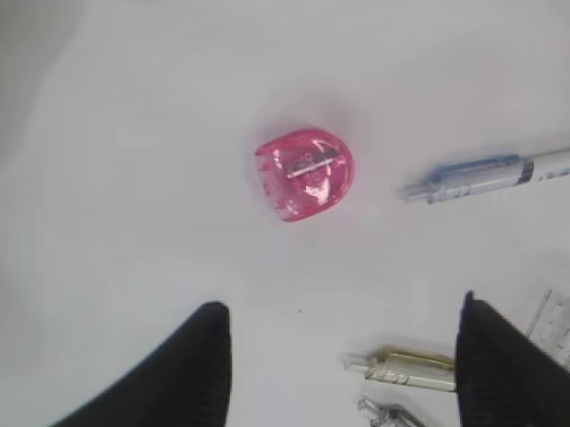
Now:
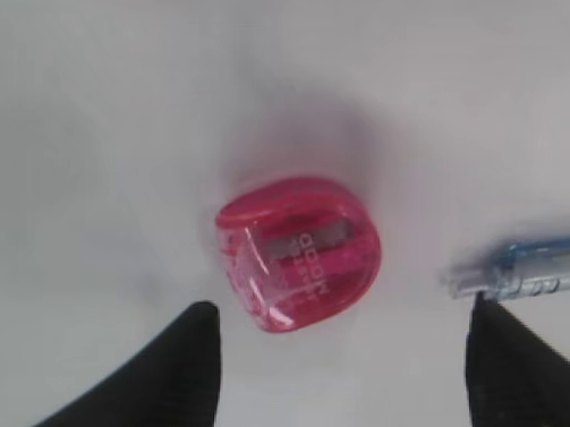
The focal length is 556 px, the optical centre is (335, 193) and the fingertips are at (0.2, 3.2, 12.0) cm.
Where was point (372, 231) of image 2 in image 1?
[348, 153]
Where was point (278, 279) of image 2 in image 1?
[291, 184]
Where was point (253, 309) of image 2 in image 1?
[276, 206]
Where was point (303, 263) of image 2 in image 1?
[306, 172]
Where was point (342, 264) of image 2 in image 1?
[330, 173]
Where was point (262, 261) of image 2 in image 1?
[281, 173]
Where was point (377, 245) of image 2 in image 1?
[351, 161]
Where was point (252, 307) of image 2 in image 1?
[275, 205]
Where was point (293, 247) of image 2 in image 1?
[301, 161]
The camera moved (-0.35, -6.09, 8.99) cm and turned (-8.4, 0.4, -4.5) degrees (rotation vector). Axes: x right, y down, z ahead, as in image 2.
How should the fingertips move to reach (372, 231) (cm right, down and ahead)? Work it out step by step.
Match in image 1: (348, 153)
Lens distortion: small
With the camera's turn undone = (348, 153) rotated by (8.4, -0.4, 4.5) degrees = (351, 71)
Shift in y = 71 − 231 = -160 px
Pixels from centre = 71 − 193 = -122 px
Depth = (focal length × move down − pixels from centre × move ahead) ÷ shift = (556 × (-6.09) − (-122) × 8.99) ÷ (-160) = (-3386.04 − (-1096.78)) ÷ (-160) = -2289.26 ÷ (-160) = 14.3 cm
Right of the camera = (x − centre x) × depth ÷ focal length = (372 − 335) × 14.3 ÷ 556 = 1.0 cm
Down from the camera = (y − centre y) × depth ÷ focal length = (231 − 193) × 14.3 ÷ 556 = 1.0 cm
Offset = (right, down, depth) − fingertips = (1.0, 1.0, 14.3) − (0.2, 3.2, 12.0) = (0.8, -2.2, 2.3) cm
Between the fingers? no
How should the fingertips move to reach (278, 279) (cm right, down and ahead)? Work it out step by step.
Match in image 1: (291, 184)
Lens distortion: small
With the camera's turn undone = (291, 184) rotated by (8.4, -0.4, 4.5) degrees = (291, 98)
Shift in y = 98 − 279 = -181 px
Pixels from centre = 98 − 193 = -95 px
Depth = (focal length × move down − pixels from centre × move ahead) ÷ shift = (556 × (-6.09) − (-95) × 8.99) ÷ (-181) = (-3386.04 − (-854.05)) ÷ (-181) = -2531.99 ÷ (-181) = 14.0 cm
Right of the camera = (x − centre x) × depth ÷ focal length = (278 − 335) × 14.0 ÷ 556 = -1.4 cm
Down from the camera = (y − centre y) × depth ÷ focal length = (279 − 193) × 14.0 ÷ 556 = 2.2 cm
Offset = (right, down, depth) − fingertips = (-1.4, 2.2, 14.0) − (0.2, 3.2, 12.0) = (-1.6, -1.0, 2.0) cm
Between the fingers? no
